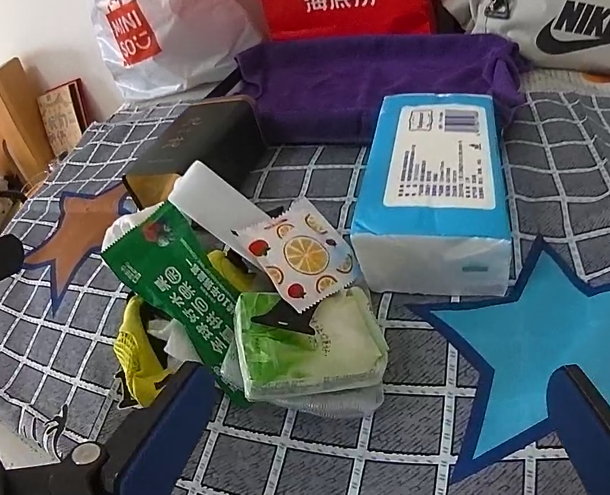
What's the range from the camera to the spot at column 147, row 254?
23.9 cm.
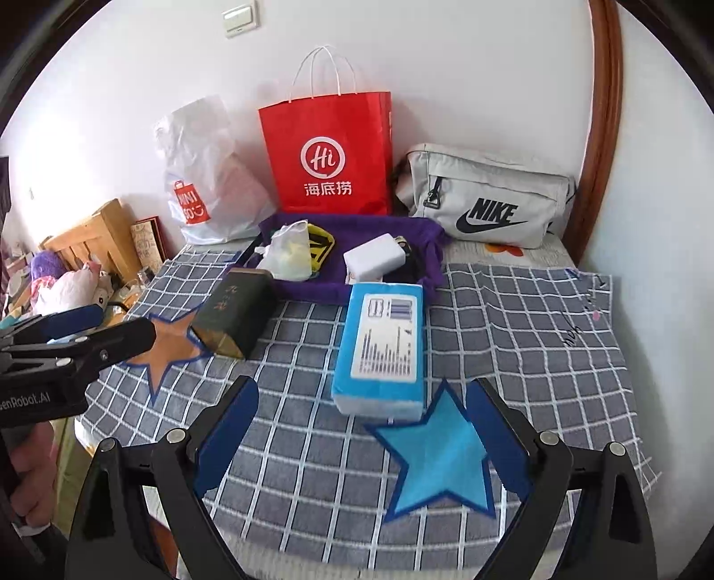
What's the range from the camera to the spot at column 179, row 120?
32.1 cm.
